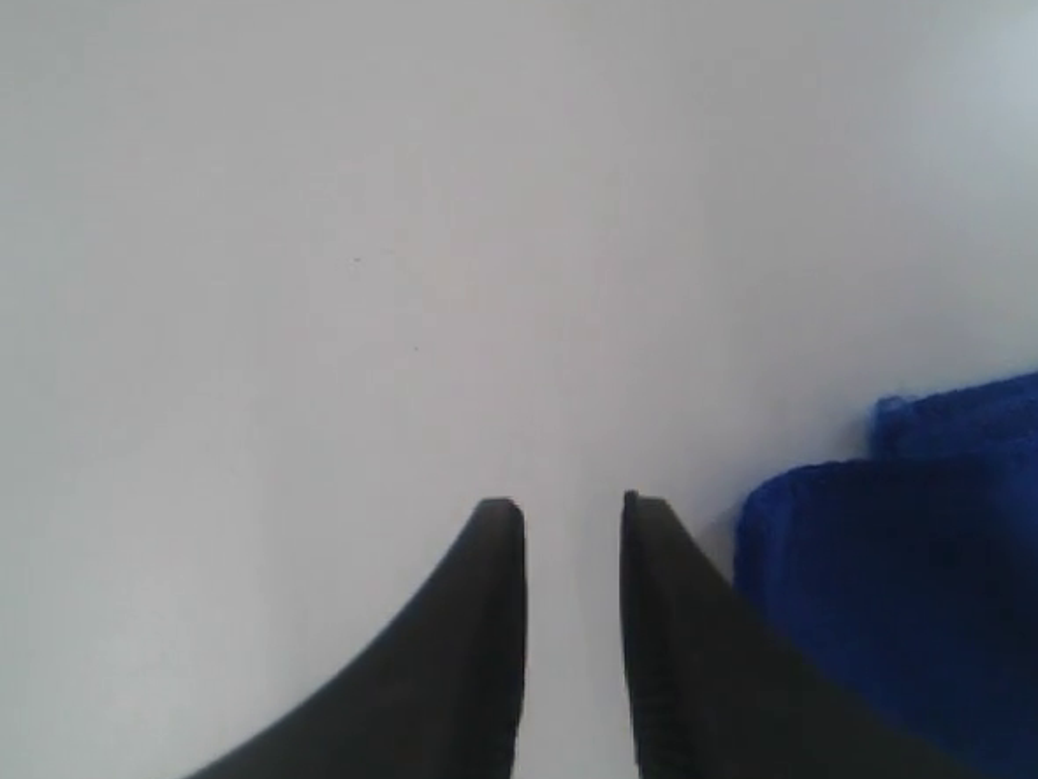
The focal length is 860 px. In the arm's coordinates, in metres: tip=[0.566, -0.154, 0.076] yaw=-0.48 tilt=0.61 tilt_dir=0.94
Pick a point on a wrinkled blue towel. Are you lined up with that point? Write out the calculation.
Wrinkled blue towel: at (943, 570)
Where the gripper would land, going straight down: (539, 556)
Offset right in the picture ≈ 0.079 m
Offset up in the picture ≈ -0.003 m
Picture right, in the arm's axes = (cos(yaw), sin(yaw)) = (cos(-0.48), sin(-0.48)) = (0.887, -0.462)
Picture up, in the arm's axes = (-sin(yaw), cos(yaw)) = (0.462, 0.887)
Move = offset right × picture right + offset up × picture up = 0.079 × (0.887, -0.462) + (-0.003) × (0.462, 0.887) = (0.069, -0.039) m
Goal = tip + move = (0.566, -0.154) + (0.069, -0.039) = (0.635, -0.193) m
Length of the move = √(0.069² + (-0.039)²) = 0.079 m
Lined up (within 0.02 m)? 0.079 ≥ 0.02, so no
